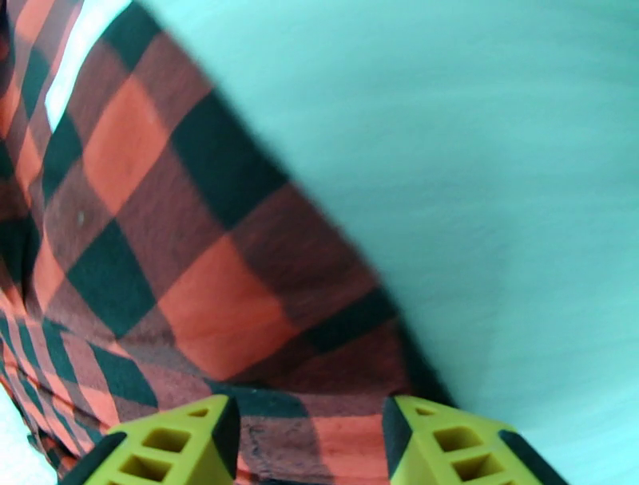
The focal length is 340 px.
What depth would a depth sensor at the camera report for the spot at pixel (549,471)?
41 mm.

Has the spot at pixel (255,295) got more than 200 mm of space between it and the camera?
No.

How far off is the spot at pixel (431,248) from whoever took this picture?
78 mm.

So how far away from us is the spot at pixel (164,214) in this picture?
It's roughly 101 mm from the lens.

